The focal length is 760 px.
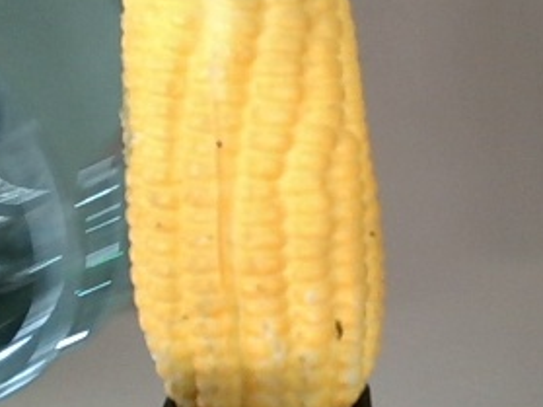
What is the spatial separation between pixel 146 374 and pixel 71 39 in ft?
0.852

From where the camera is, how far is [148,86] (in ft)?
0.400

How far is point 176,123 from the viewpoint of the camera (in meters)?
0.121

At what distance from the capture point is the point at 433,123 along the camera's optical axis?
0.386m

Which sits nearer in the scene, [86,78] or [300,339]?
[300,339]

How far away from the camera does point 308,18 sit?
0.119 meters

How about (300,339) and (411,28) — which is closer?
(300,339)

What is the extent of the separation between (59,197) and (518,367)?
284 mm

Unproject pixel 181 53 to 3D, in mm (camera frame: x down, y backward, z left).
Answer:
(-24, -119, 14)

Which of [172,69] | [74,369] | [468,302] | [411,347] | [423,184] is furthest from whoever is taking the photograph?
[74,369]

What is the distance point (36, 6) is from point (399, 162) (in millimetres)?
199

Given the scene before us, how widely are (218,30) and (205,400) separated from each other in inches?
2.46

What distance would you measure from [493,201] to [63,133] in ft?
0.726

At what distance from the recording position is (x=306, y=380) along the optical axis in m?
0.130

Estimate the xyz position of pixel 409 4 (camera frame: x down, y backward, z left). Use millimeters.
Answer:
(-97, -358, -67)

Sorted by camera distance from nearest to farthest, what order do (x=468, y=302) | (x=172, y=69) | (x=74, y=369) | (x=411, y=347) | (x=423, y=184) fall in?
(x=172, y=69), (x=423, y=184), (x=468, y=302), (x=411, y=347), (x=74, y=369)

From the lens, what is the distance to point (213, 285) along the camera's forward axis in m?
0.126

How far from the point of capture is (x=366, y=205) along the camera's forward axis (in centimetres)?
13.2

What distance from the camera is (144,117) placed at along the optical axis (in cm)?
12.4

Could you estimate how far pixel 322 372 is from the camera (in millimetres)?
131

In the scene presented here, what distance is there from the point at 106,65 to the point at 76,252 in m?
0.098

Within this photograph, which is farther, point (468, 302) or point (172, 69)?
point (468, 302)

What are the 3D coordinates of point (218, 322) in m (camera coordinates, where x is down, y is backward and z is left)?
(0.020, -0.127, 0.009)
